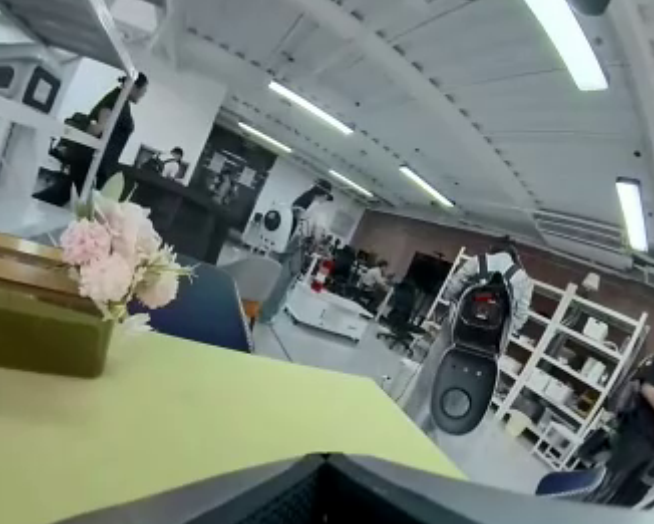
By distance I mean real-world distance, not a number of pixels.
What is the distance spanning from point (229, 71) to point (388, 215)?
10.813ft

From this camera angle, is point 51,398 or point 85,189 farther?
point 85,189

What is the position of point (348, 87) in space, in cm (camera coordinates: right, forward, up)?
(26.8, 354.5, 215.9)

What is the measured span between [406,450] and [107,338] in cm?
44.3

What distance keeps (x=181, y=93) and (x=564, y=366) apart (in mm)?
6790

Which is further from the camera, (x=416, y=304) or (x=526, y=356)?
(x=416, y=304)

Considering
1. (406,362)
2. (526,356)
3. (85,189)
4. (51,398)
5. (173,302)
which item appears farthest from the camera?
(526,356)

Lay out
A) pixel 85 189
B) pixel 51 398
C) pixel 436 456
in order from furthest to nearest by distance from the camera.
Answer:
pixel 85 189 > pixel 436 456 > pixel 51 398

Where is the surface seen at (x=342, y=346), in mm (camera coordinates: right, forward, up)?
(178, 3372, -966)

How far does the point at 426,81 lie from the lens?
273.2cm

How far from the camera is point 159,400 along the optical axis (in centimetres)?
28.3

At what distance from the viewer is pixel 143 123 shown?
171.76 inches

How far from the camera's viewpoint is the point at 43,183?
3.669m

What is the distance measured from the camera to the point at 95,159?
55.19 inches

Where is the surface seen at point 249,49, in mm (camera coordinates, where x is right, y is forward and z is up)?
(-955, 3512, 2779)

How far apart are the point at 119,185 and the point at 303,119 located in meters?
5.088

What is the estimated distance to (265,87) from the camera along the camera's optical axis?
14.292ft

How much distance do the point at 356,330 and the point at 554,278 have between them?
3.056 metres

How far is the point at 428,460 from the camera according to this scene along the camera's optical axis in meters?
0.405

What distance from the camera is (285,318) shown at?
11.227 ft

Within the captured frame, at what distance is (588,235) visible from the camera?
331.2cm

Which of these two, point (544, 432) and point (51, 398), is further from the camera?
point (544, 432)

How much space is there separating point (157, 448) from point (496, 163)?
161.68 inches
